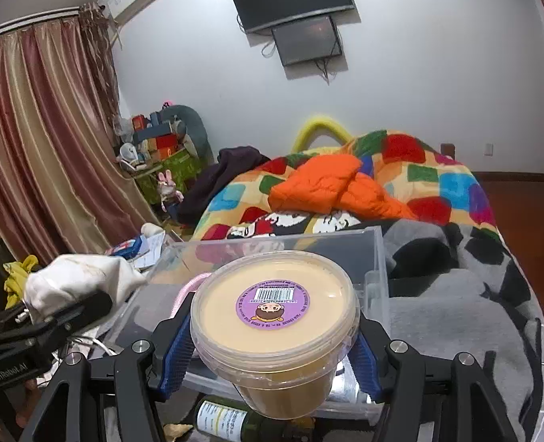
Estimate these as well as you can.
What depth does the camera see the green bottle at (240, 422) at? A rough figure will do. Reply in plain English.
The estimated depth of the green bottle at (240, 422) from the camera is 13 centimeters.

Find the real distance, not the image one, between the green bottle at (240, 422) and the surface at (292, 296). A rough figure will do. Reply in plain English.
The distance of the green bottle at (240, 422) from the surface at (292, 296) is about 12 centimeters.

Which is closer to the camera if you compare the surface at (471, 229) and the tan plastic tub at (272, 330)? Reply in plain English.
Looking at the surface at (471, 229) and the tan plastic tub at (272, 330), what sits nearer the lens is the tan plastic tub at (272, 330).

